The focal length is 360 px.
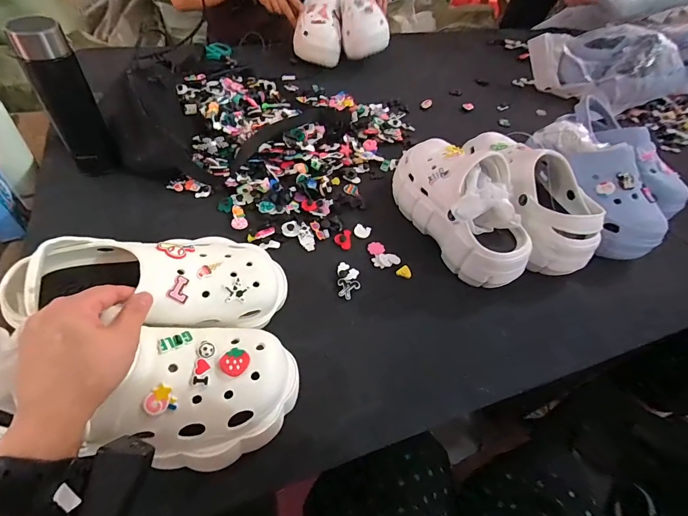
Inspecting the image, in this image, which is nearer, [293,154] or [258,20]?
[293,154]

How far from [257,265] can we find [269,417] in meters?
0.157

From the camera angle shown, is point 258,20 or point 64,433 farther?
point 258,20

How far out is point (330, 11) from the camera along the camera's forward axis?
0.835 m

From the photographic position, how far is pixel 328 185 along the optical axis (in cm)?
59.5

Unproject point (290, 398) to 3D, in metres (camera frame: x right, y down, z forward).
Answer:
(-0.054, 0.140, 0.355)

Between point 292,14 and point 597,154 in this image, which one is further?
point 292,14

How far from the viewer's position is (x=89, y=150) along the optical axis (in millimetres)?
541

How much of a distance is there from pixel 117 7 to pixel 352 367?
7.528 feet

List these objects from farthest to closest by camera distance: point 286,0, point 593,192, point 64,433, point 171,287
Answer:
point 286,0
point 593,192
point 171,287
point 64,433

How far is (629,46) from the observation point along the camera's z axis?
0.820 meters

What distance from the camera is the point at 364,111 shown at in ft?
2.428

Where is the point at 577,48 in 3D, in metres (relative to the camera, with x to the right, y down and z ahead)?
(0.535, -0.481, 0.847)

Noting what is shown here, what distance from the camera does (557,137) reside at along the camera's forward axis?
0.586m

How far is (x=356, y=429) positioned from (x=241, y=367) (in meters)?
0.184

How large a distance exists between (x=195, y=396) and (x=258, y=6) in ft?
3.082

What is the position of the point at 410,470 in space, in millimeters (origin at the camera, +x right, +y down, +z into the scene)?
(93, 300, 507)

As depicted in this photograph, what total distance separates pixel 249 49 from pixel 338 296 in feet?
2.249

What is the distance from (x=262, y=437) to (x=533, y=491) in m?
0.405

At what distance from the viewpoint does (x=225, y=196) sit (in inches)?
22.24

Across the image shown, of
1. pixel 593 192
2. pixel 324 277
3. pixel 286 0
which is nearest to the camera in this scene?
pixel 324 277

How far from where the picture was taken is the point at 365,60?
2.859 feet

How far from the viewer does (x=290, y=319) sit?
0.480 meters
